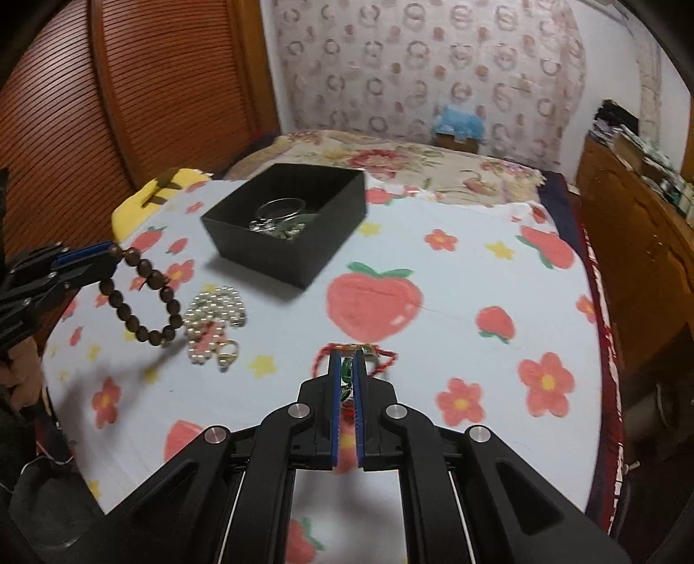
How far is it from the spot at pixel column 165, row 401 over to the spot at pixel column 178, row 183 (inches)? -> Just about 28.6 in.
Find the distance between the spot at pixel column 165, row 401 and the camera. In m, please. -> About 0.173 m.
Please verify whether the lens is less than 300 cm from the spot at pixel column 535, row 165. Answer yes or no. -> Yes
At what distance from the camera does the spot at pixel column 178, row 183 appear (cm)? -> It's about 64.5 cm away.
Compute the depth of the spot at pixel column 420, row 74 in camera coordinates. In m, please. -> I'd say 1.369 m.
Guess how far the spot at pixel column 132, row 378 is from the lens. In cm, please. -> About 18.7 cm.
